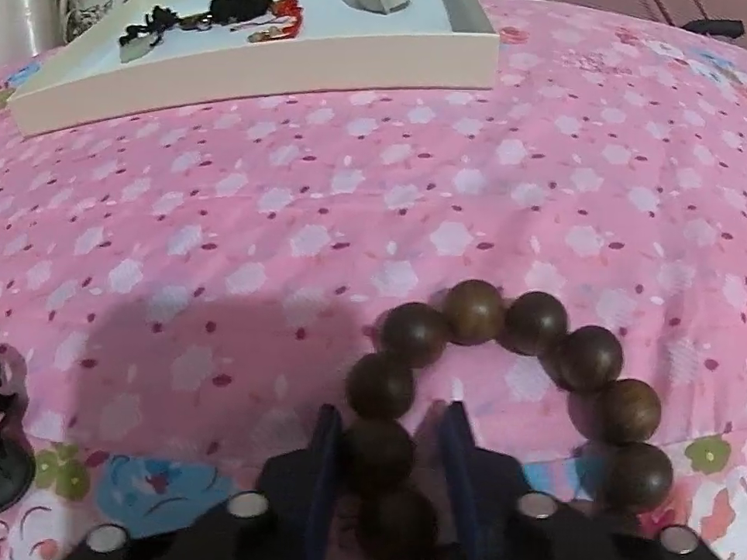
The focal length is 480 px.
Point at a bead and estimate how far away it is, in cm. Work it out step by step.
Location: (377, 386)
Opposite edges: (345, 386), (414, 386)
Span in pixels = 414 - 345 = 69 px
True span ≈ 1.8 cm
Distance from the camera = focal length · true span / span in pixels = 480 · 1.8 / 69 = 12.5 cm
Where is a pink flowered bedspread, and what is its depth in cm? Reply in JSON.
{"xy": [187, 277], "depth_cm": 16.4}
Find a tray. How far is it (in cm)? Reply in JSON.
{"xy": [442, 39], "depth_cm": 22.7}
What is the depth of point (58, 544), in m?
0.098
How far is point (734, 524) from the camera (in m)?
0.095
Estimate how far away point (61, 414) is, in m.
0.126
